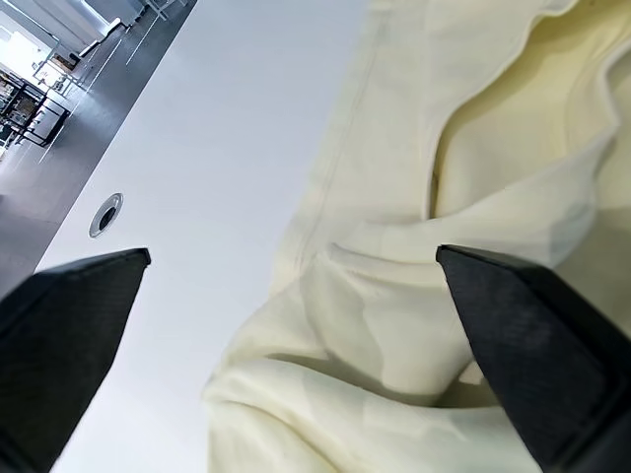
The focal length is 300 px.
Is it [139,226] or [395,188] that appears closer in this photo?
[395,188]

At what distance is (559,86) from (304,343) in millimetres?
164

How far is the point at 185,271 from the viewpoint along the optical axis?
24.0cm

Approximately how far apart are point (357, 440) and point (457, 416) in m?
0.04

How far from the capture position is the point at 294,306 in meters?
0.16

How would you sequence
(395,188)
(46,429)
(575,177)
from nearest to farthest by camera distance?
(46,429) → (575,177) → (395,188)

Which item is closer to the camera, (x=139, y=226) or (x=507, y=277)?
(x=507, y=277)

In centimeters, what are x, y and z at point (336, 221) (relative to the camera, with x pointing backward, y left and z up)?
(-17.5, -1.4, 1.6)

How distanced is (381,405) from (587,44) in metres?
0.18

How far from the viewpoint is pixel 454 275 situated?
0.286ft

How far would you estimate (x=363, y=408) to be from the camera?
111mm

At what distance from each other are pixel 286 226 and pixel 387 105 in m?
0.10

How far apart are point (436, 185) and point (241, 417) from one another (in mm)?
146

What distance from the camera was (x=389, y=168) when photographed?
169 millimetres

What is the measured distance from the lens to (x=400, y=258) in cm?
13.6

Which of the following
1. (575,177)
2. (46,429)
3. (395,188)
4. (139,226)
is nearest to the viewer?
(46,429)

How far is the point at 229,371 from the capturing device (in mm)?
157

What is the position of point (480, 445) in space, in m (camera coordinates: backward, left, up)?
(-0.091, -0.051, -0.060)

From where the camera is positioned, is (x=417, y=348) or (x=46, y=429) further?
(x=417, y=348)

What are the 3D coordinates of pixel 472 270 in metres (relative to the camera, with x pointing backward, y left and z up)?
(-0.078, -0.042, -0.006)

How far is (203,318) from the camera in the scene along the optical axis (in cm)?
20.4

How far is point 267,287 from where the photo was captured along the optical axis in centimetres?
18.2

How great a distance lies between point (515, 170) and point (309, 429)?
137mm
